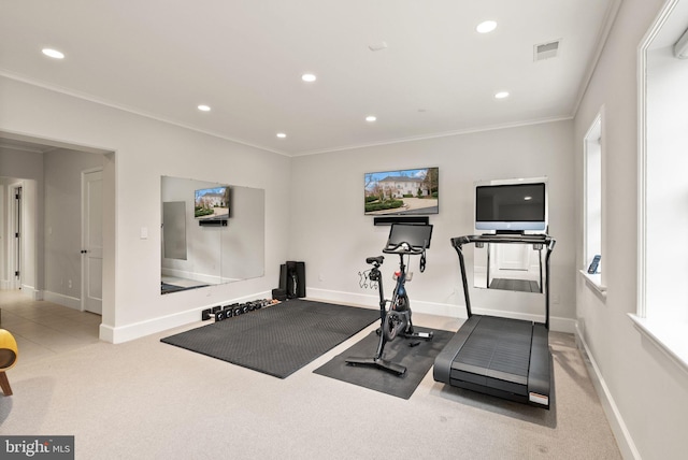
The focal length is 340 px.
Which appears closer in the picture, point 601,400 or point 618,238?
point 618,238

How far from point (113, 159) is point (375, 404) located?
148 inches

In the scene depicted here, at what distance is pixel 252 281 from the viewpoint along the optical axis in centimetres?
566

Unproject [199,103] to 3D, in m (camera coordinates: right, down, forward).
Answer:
(-1.62, -1.42, 3.79)

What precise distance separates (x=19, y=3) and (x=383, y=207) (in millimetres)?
4359

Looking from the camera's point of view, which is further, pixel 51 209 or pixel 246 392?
pixel 51 209

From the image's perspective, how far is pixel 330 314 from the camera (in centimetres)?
497

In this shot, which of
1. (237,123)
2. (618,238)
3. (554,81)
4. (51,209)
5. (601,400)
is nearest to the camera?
(618,238)

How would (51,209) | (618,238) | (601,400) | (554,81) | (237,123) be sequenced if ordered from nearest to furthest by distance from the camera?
1. (618,238)
2. (601,400)
3. (554,81)
4. (237,123)
5. (51,209)

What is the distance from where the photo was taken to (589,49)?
2633 millimetres

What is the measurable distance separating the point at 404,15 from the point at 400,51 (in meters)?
0.45

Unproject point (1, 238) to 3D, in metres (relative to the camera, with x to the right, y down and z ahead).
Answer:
(-6.90, 0.16, 6.82)

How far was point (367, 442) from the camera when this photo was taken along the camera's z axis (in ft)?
6.88

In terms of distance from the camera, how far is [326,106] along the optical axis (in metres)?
3.89

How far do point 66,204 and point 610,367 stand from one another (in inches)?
285

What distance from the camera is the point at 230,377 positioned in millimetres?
2945

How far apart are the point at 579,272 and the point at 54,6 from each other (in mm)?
5076

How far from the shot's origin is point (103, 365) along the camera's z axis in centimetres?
317

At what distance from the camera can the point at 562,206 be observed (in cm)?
423

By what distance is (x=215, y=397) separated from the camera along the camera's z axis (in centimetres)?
262

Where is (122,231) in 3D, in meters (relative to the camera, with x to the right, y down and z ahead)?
(-2.54, 0.02, 3.87)

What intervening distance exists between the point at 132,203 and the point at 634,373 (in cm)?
471

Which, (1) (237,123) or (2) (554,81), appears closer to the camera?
(2) (554,81)
